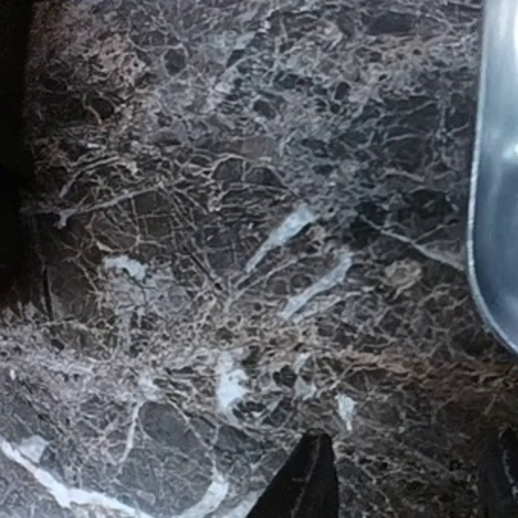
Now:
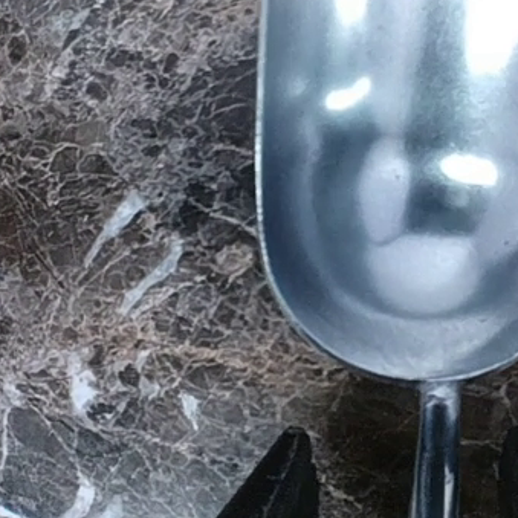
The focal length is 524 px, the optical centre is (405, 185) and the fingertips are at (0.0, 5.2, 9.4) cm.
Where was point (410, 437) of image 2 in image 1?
out of view
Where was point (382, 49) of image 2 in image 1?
out of view
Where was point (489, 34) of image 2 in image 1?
out of view
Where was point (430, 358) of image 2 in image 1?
out of view
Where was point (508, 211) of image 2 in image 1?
out of view
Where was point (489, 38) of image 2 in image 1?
out of view
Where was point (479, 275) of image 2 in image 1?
out of view
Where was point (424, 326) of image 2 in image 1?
out of view
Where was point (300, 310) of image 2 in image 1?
[492, 312]
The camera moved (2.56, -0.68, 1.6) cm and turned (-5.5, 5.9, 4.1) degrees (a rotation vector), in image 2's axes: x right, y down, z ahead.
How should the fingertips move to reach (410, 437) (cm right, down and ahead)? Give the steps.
Same point in image 1: out of view, so can't triangulate
Depth: about 10.4 cm
Right of the camera: about 0.1 cm
Down from the camera: about 5.4 cm
Offset = (right, down, depth) - fingertips = (0.1, 5.4, 10.4) - (0.0, 5.2, 9.4) = (0.1, 0.2, 1.0) cm
Would closing now pinch that exact spot? maybe
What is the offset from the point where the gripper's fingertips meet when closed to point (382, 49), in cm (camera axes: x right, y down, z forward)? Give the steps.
Same point in image 1: out of view, so can't triangulate
Depth: about 11.1 cm
Right of the camera = (x - centre x) * depth / focal length = (382 - 405) * 11.1 / 524 = -0.5 cm
Down from the camera = (y - centre y) * depth / focal length = (49 - 185) * 11.1 / 524 = -2.9 cm
Offset = (right, down, depth) - fingertips = (-0.5, -2.9, 11.1) - (0.0, 5.2, 9.4) = (-0.5, -8.1, 1.7) cm
Would closing now pinch that exact spot? no
